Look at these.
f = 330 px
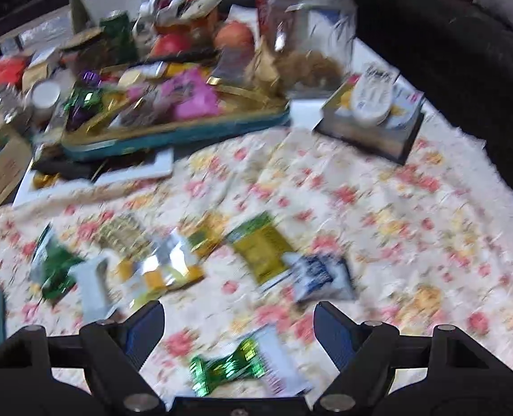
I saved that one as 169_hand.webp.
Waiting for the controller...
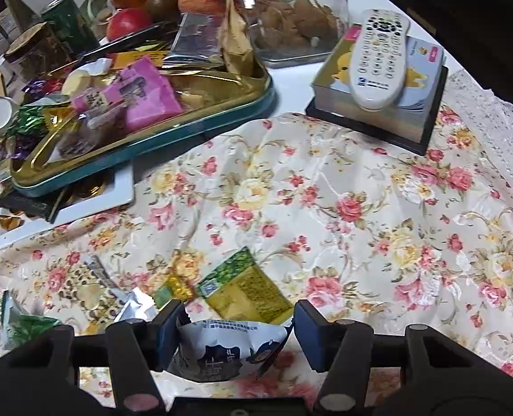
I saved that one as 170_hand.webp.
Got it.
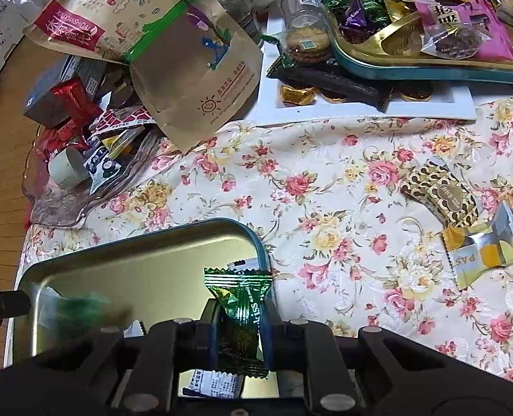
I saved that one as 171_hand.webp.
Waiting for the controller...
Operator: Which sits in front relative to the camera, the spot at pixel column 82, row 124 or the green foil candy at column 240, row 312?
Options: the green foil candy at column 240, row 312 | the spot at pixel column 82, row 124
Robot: the green foil candy at column 240, row 312
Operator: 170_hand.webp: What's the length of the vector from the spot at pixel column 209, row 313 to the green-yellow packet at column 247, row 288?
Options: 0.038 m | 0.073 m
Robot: 0.038 m
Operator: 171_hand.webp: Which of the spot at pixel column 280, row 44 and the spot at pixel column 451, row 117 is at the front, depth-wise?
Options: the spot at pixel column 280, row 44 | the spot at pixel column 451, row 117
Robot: the spot at pixel column 451, row 117
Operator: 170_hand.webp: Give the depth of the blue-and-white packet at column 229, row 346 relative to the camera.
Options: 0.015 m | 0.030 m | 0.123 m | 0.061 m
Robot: 0.123 m
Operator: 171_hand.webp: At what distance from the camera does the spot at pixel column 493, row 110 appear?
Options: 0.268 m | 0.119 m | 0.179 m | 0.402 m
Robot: 0.268 m
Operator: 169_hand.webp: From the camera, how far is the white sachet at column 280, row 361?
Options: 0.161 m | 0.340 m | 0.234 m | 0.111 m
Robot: 0.234 m
